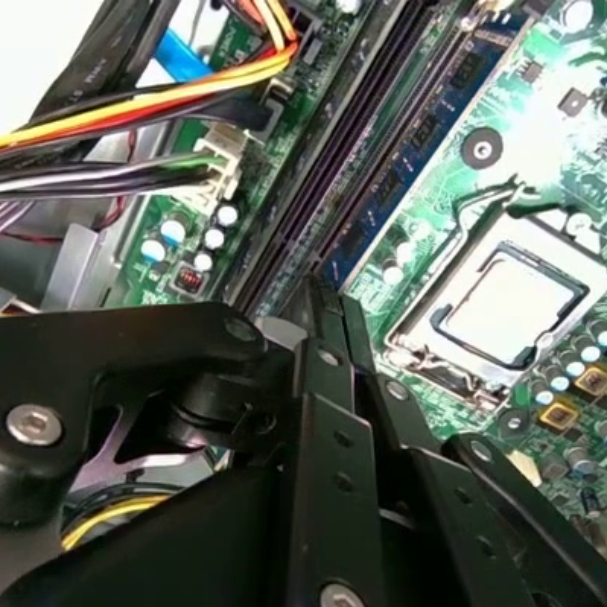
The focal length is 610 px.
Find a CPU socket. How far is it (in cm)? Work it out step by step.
Position in the image: (514, 282)
Edge pixels: (422, 374), (564, 232)
Apparent size = √((564 - 422)² + (374 - 232)²) = 201 px
Real size ≈ 6.6 cm
Distance from the camera = focal length · real size / apparent size = 610 · 6.6 / 201 = 20.0 cm
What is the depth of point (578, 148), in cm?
17.3
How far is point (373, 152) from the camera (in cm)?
17.5
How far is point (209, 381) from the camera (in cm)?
11.1
